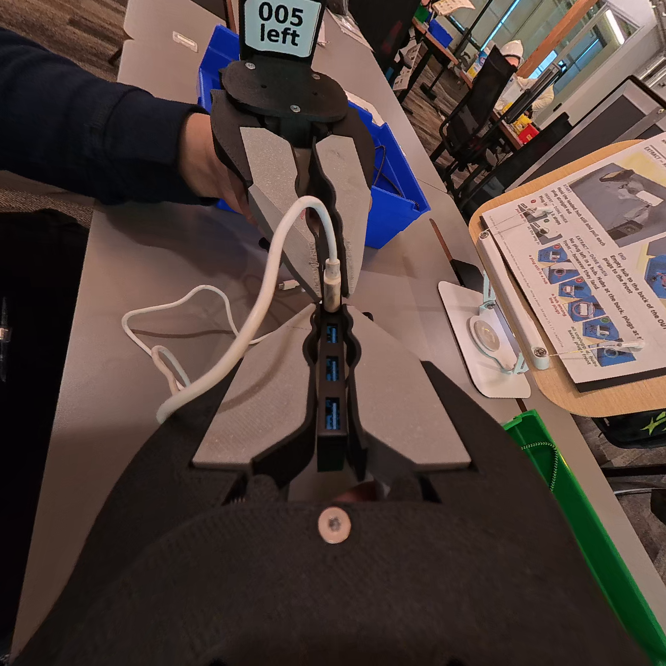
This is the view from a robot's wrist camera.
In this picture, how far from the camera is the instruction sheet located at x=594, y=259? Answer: 0.346 m
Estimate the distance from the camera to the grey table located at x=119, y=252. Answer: 0.255 m
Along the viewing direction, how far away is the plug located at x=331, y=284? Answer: 0.123 m
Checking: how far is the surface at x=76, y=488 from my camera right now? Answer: 0.174 m
